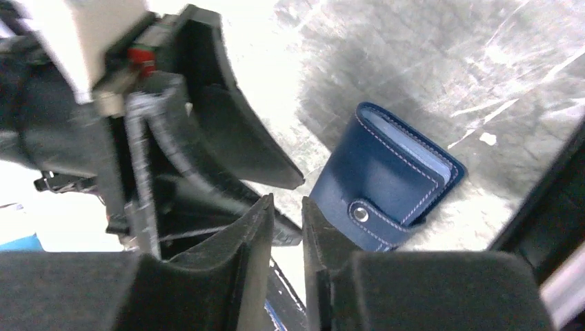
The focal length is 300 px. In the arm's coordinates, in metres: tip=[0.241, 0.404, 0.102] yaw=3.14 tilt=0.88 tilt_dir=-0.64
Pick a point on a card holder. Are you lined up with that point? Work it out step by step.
Card holder: at (388, 175)
Spot straight below the gripper: (356, 167)
Offset right in the image ≈ 0.022 m
Offset up in the image ≈ 0.001 m
Image right, in the arm's axes = (cos(yaw), sin(yaw)) = (cos(3.14), sin(3.14)) = (-1.000, 0.002)
Image up, in the arm's axes = (-sin(yaw), cos(yaw)) = (-0.002, -1.000)
Move = offset right * image right + offset up * image up = 0.022 * (-1.000, 0.002) + 0.001 * (-0.002, -1.000) = (-0.022, -0.001) m
New position = tip + move = (0.241, 0.404) + (-0.022, -0.001) = (0.219, 0.403) m
Length of the move = sqrt((-0.022)^2 + (-0.001)^2) = 0.022 m
Lined up (within 0.02 m)? 0.022 >= 0.02, so no
